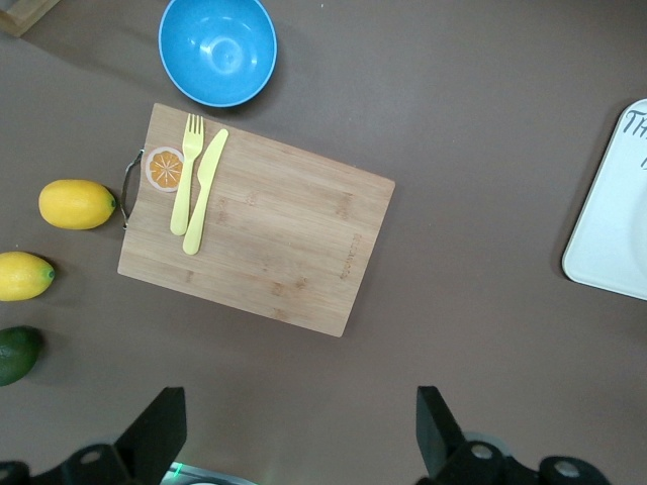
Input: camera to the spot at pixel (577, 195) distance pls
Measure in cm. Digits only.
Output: 55
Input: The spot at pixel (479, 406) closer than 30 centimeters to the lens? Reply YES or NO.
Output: NO
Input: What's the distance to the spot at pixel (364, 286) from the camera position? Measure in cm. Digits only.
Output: 56
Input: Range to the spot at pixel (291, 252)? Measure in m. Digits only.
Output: 0.54
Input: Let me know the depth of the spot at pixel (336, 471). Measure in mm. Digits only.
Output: 624
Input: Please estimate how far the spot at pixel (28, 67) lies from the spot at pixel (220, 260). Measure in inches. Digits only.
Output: 13
